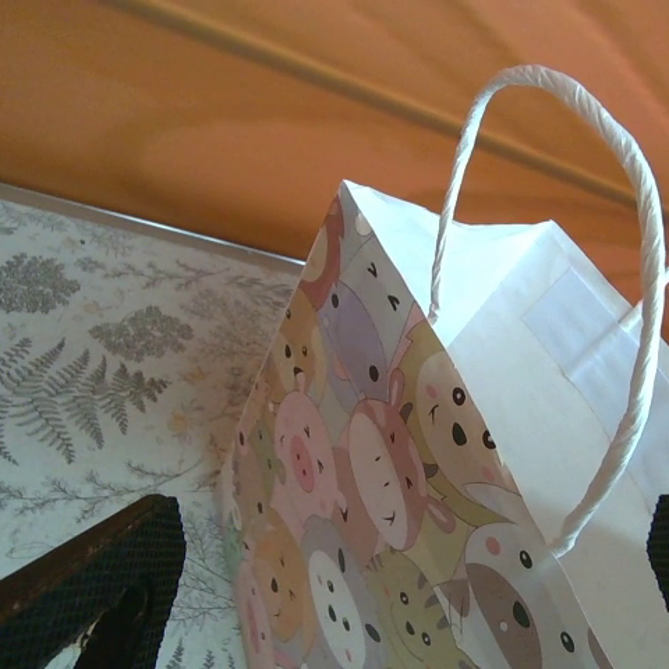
Q1. Tell me how much farther the gripper must advance to line up with the bag handle at [560, 84]. Measure in centimeters. Return JSON.
A1. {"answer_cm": 4.6}

Q2. Give me the in-plane correction for aiming the gripper at the bag handle at [560, 84]. Measure in centimeters. Return JSON. Count right and up as positive.
A2. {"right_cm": 2.8, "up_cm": 6.9}

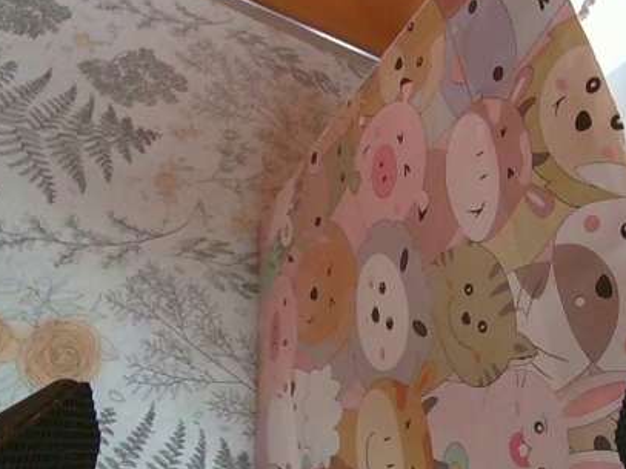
Q3. Tell me how much farther the gripper must advance to line up with the bag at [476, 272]. Measure in centimeters. Return JSON.
A3. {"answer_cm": 10.9}

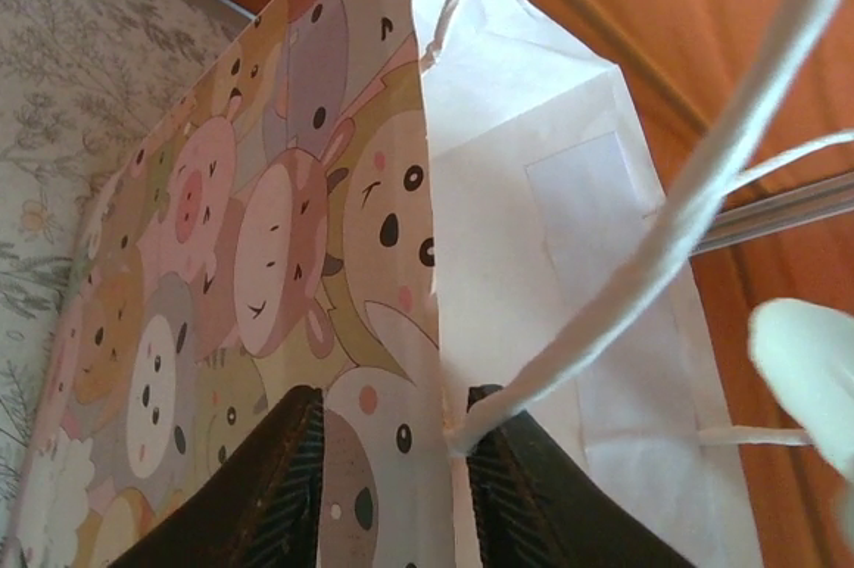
Q4. Tell me how much farther the gripper must advance to line up with the bag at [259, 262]. Measure in centimeters. Return JSON.
A4. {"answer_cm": 5.9}

